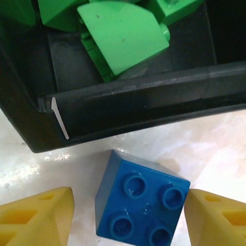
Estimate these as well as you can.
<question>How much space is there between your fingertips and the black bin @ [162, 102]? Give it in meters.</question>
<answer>0.046 m</answer>
